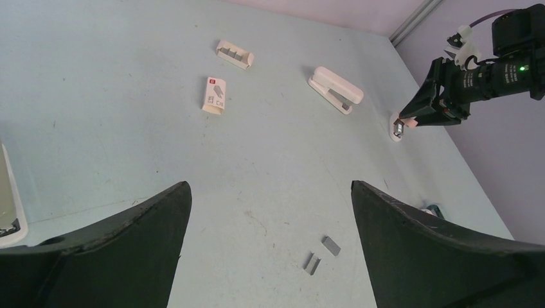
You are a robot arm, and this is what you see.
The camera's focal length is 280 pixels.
Compute the distance between the fingertips and the stapler seen at (343, 94). Use a full sentence.
From the end effector fingertips to the stapler seen at (343, 94) it is 0.417 m.
